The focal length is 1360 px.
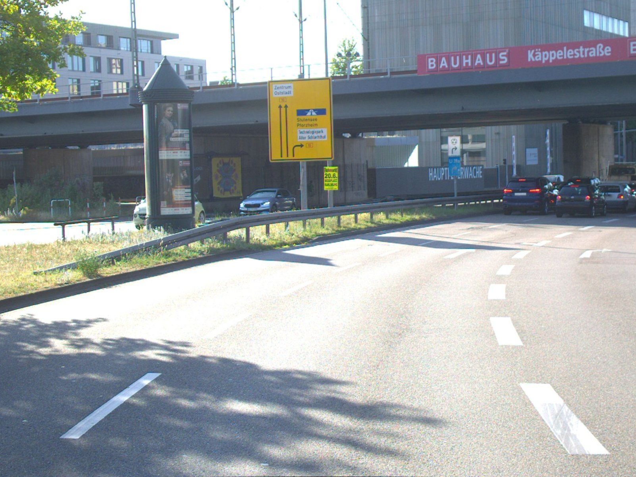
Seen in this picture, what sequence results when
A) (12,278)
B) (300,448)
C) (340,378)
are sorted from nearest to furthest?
1. (300,448)
2. (340,378)
3. (12,278)

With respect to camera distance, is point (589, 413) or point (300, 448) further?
point (589, 413)

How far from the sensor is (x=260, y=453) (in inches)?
335

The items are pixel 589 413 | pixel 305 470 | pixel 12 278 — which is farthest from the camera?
pixel 12 278

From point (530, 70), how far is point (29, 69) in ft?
151

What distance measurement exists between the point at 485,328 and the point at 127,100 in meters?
64.6

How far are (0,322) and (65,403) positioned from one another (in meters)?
6.46

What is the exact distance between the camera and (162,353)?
45.0ft

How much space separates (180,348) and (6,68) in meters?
7.80

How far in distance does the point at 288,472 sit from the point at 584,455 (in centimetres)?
194

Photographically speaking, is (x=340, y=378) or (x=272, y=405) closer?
(x=272, y=405)

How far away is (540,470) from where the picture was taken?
8.15 meters

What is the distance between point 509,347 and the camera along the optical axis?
1456cm

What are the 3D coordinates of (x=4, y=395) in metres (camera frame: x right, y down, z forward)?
(-2.48, 1.23, 10.73)

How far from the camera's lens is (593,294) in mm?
21538

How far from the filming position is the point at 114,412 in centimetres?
991

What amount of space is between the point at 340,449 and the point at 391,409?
5.87ft

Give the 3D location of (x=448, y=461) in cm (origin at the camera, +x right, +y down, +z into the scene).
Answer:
(80, 136, 836)

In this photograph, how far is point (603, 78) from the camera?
203ft

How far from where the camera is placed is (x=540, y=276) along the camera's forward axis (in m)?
26.0

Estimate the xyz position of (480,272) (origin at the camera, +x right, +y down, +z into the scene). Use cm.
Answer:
(327, 68, 2735)

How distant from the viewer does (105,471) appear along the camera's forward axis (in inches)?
312

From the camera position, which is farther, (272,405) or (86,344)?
(86,344)
